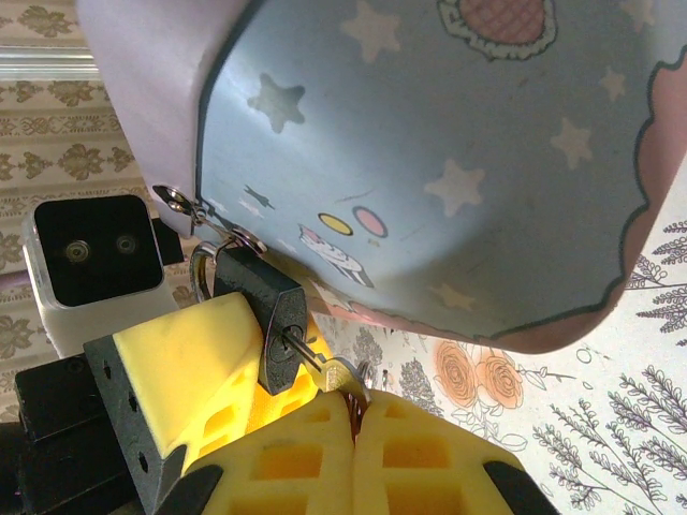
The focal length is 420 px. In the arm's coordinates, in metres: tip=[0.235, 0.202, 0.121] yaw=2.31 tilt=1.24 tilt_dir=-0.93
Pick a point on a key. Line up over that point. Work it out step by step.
Key: pixel (327, 368)
Going straight down, the gripper lands at: (679, 330)
Gap right in the picture ≈ -0.010 m
Gap up in the picture ≈ 0.007 m (measured parallel to the ground, though from here the point appears below the landing spot)
Picture right, in the arm's axes = (cos(yaw), sin(yaw)) = (cos(2.31), sin(2.31)) = (-0.674, 0.739)
Picture up, in the arm's axes = (-sin(yaw), cos(yaw)) = (-0.739, -0.674)
Move = gap right × picture right + gap up × picture up = -0.010 × (-0.674, 0.739) + 0.007 × (-0.739, -0.674) = (0.002, -0.012) m
New position = tip + move = (0.235, 0.202) + (0.002, -0.012) = (0.237, 0.190) m
Distance to move = √(0.002² + (-0.012)²) = 0.012 m
Lined up to begin with (within 0.02 m)? 0.012 < 0.02, so yes
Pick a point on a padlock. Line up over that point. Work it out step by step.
Padlock: pixel (269, 315)
Going straight down, the gripper lands at: (679, 330)
Gap right in the picture ≈ -0.021 m
Gap up in the picture ≈ 0.017 m
Picture right, in the arm's axes = (cos(yaw), sin(yaw)) = (cos(2.31), sin(2.31)) = (-0.674, 0.739)
Picture up, in the arm's axes = (-sin(yaw), cos(yaw)) = (-0.739, -0.674)
Move = gap right × picture right + gap up × picture up = -0.021 × (-0.674, 0.739) + 0.017 × (-0.739, -0.674) = (0.002, -0.027) m
New position = tip + move = (0.235, 0.202) + (0.002, -0.027) = (0.237, 0.175) m
Distance to move = √(0.002² + (-0.027)²) = 0.027 m
Lined up to begin with (within 0.02 m)? 0.027 ≥ 0.02, so no
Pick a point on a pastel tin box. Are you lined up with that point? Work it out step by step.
Pastel tin box: pixel (451, 193)
Going straight down, the gripper lands at: (679, 330)
Gap right in the picture ≈ 0.019 m (measured parallel to the ground, though from here the point appears left of the landing spot)
Gap up in the picture ≈ 0.053 m
Picture right, in the arm's axes = (cos(yaw), sin(yaw)) = (cos(2.31), sin(2.31)) = (-0.674, 0.739)
Picture up, in the arm's axes = (-sin(yaw), cos(yaw)) = (-0.739, -0.674)
Move = gap right × picture right + gap up × picture up = 0.019 × (-0.674, 0.739) + 0.053 × (-0.739, -0.674) = (-0.052, -0.022) m
New position = tip + move = (0.235, 0.202) + (-0.052, -0.022) = (0.183, 0.180) m
Distance to move = √((-0.052)² + (-0.022)²) = 0.056 m
Lined up (within 0.02 m)? 0.056 ≥ 0.02, so no
